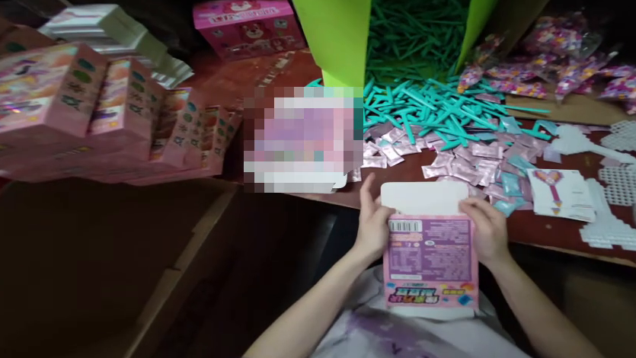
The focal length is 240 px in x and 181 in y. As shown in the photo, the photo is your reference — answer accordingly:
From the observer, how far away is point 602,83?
0.485m

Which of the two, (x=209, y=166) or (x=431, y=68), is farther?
(x=431, y=68)

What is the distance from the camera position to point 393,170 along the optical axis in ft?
1.633

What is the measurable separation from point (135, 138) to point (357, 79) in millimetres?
459

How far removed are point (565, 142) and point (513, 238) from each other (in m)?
0.351

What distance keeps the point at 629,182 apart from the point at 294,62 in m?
0.992

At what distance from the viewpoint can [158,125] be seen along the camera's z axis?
0.479 m

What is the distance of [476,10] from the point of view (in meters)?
0.378

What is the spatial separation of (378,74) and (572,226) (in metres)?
0.636

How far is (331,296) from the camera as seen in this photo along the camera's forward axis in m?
0.351

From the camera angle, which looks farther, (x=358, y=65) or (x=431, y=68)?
(x=431, y=68)

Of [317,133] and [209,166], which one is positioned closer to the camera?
[209,166]

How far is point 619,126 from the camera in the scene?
1.451 feet

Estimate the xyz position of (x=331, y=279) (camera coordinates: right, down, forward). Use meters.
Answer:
(0.022, 0.166, 0.352)

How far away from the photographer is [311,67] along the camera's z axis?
2.455 ft

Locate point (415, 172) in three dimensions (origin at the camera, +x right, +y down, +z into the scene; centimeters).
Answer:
(20.3, -1.4, 48.5)

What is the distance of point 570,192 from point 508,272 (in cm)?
26.2

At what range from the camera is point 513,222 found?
41.2 cm

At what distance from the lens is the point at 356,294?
45.9cm

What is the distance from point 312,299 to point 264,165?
0.428 m

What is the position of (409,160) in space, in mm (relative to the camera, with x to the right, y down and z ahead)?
(197, -50, 500)
